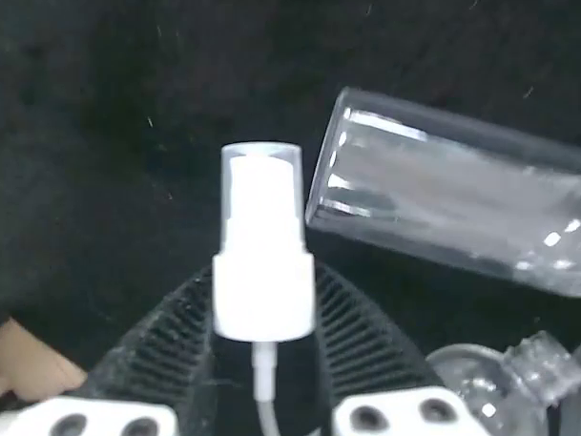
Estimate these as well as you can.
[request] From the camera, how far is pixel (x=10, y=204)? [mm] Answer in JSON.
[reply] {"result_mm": 160}
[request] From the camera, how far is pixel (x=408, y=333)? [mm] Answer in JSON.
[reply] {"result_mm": 157}
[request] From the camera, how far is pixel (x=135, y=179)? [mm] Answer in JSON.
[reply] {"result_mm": 156}
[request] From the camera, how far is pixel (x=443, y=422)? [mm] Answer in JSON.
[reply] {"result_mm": 77}
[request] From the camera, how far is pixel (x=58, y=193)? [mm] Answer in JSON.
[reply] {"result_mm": 158}
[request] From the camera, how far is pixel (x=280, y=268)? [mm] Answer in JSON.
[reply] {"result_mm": 107}
